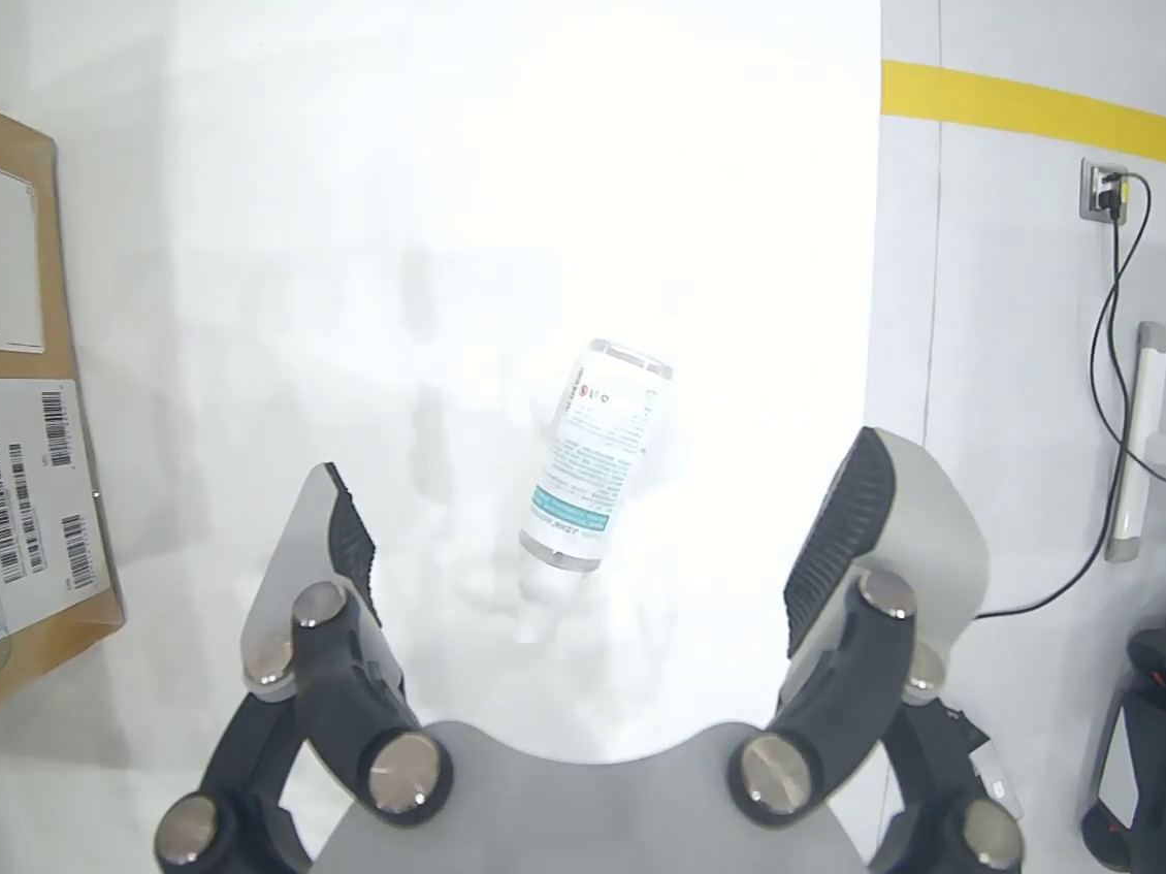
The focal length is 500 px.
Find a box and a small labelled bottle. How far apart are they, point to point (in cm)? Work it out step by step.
Box: at (66, 583), depth ≈ 20.7 cm
Small labelled bottle: at (612, 406), depth ≈ 20.2 cm
Offset across the image ≈ 25.6 cm
Depth offset = 20.7 - 20.2 = 0.5 cm
Straight-line distance = √(offset across the image² + depth offset²) = √(25.6² + 0.5²) = 25.6 cm
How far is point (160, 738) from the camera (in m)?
0.24
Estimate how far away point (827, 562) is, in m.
0.09
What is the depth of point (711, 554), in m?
0.25
